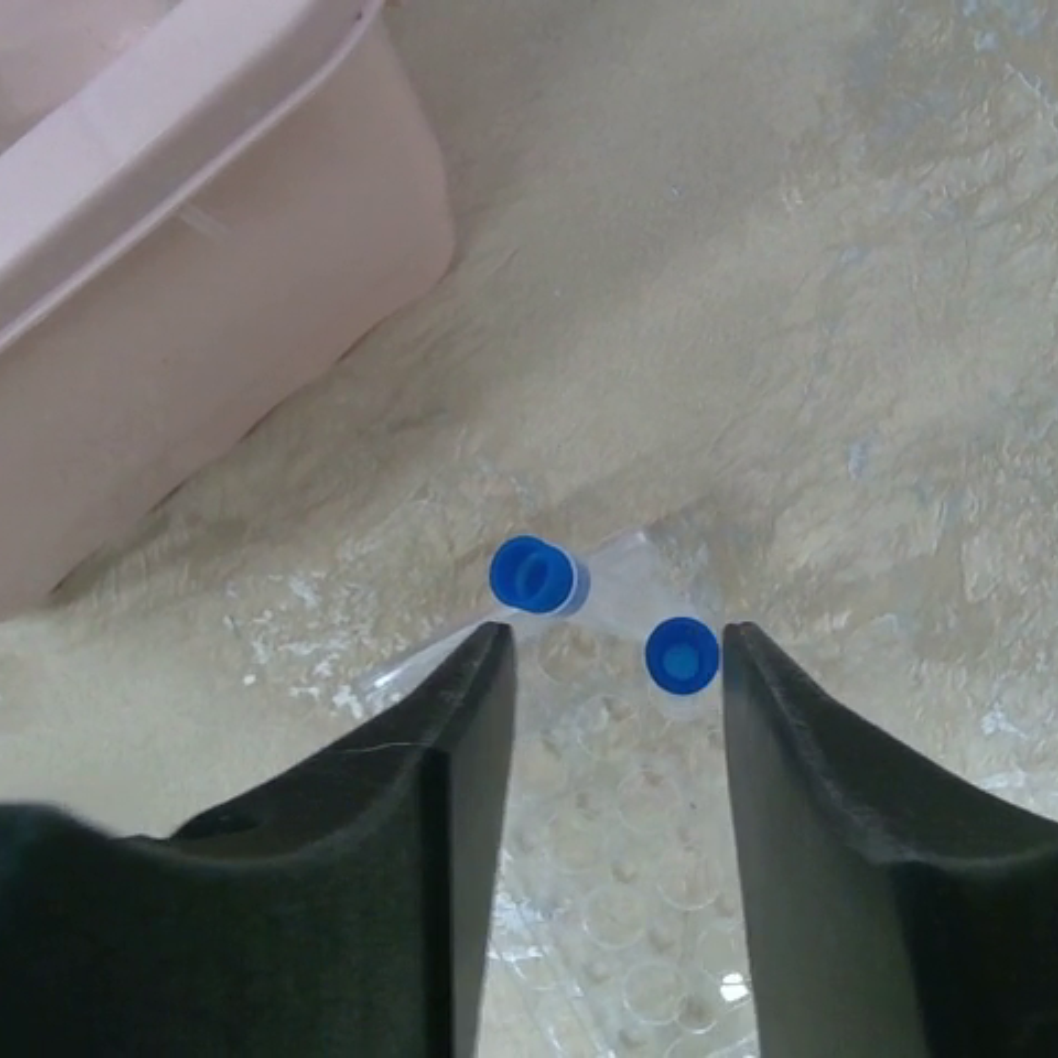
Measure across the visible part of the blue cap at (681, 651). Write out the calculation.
True span ~ 1.3 cm
Opposite edges: (681, 618), (681, 695)
Span in the image = 695 - 618 = 77 px
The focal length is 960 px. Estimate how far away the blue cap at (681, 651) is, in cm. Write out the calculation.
Depth = focal length * true span / span in the image = 960 * 1.3 / 77 = 16.2 cm
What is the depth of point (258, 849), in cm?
6.6
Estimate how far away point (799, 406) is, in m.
0.247
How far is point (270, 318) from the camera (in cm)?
18.8
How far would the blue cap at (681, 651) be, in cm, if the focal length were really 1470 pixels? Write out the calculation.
Depth = focal length * true span / span in the image = 1470 * 1.3 / 77 = 24.8 cm
